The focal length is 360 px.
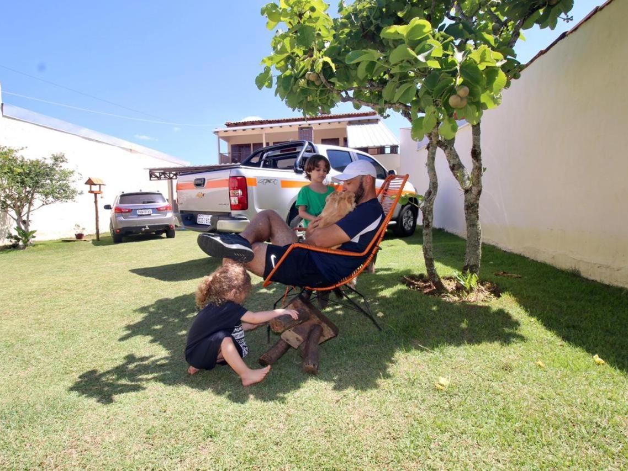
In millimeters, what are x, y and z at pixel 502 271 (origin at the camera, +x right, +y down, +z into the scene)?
(2485, 475, 4881)

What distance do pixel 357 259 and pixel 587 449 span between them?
169cm

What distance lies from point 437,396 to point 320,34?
3.22 m

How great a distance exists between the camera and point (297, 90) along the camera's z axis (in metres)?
3.75

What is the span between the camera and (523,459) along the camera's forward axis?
5.39ft

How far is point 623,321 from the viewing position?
3063 millimetres

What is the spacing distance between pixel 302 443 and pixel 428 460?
583 millimetres

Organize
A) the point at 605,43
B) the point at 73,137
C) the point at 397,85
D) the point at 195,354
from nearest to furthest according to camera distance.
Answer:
the point at 195,354
the point at 397,85
the point at 605,43
the point at 73,137

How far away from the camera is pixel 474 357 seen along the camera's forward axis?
8.48 feet

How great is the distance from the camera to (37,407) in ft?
6.68

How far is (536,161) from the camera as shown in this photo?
5.45 metres

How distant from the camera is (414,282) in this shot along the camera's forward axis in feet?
14.4

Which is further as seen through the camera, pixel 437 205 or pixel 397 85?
pixel 437 205

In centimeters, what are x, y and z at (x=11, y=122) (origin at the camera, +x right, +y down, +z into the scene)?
(-837, -314, 967)

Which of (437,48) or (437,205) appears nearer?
(437,48)

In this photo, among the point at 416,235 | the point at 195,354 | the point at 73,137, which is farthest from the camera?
the point at 73,137

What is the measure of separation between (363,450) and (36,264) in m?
7.46

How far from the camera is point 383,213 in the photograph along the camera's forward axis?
9.85ft

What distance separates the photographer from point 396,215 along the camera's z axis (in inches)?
331

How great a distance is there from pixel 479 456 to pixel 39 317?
13.3 ft

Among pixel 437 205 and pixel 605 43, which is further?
pixel 437 205

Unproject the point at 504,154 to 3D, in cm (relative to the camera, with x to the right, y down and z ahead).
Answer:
(329, -140, 640)

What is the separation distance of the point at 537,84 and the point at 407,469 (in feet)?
18.9
